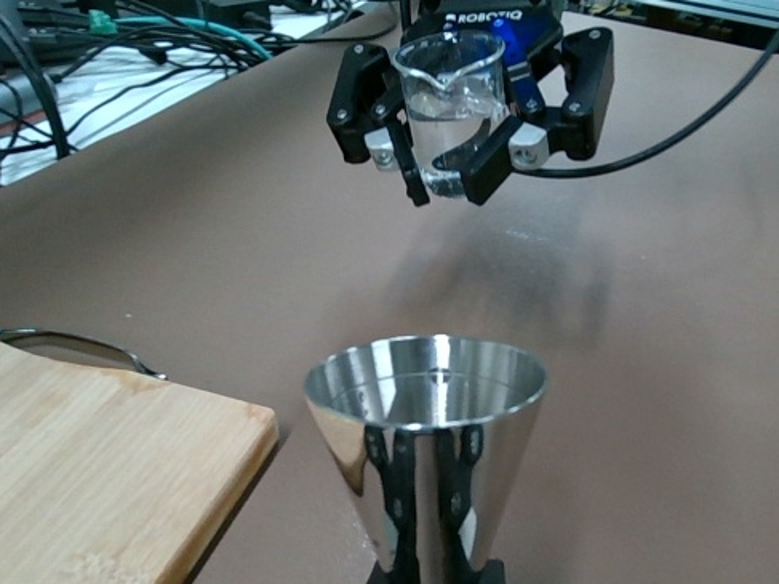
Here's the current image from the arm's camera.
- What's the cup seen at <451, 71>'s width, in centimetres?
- 4.4 centimetres
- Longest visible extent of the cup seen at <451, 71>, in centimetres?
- 7.2 centimetres
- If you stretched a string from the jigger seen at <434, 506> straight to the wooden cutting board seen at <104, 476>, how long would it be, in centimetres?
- 19.7 centimetres
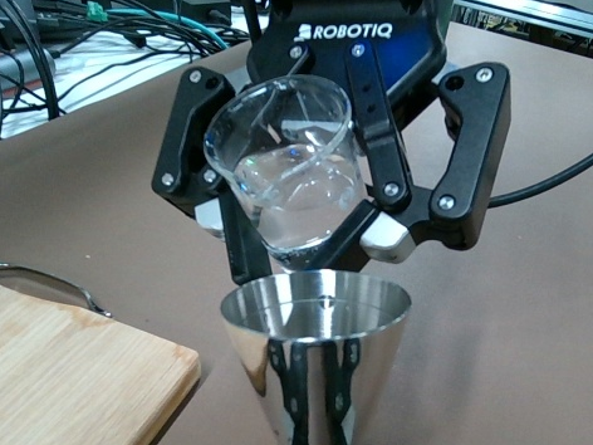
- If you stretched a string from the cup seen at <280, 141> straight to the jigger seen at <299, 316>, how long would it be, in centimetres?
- 6.5 centimetres
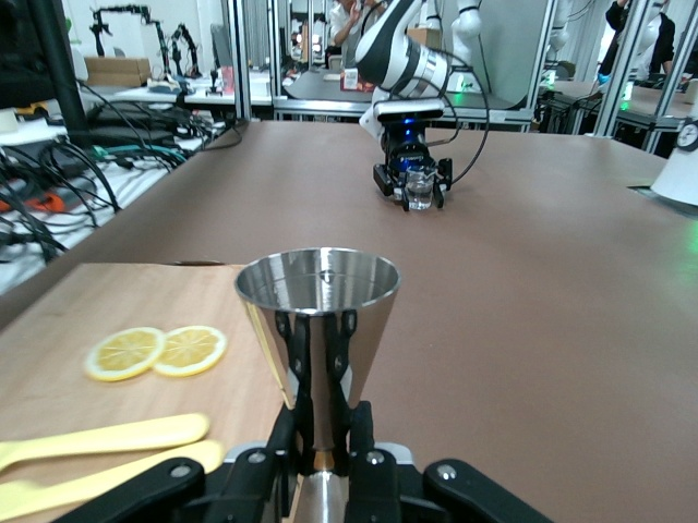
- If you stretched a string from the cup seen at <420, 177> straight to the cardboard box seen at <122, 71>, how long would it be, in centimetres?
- 216.4 centimetres
